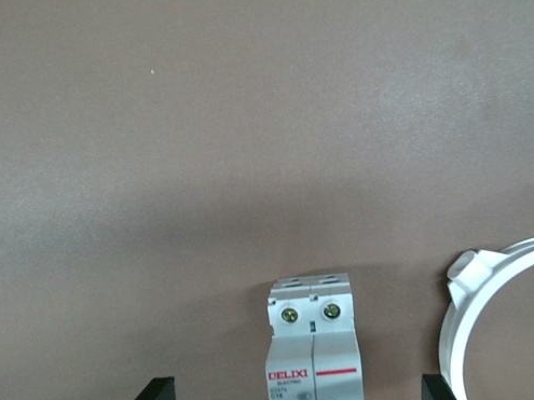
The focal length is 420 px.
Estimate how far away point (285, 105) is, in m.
0.197
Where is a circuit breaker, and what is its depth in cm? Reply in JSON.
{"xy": [313, 363], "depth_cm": 15.8}
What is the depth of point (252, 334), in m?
0.216
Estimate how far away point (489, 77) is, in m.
0.196
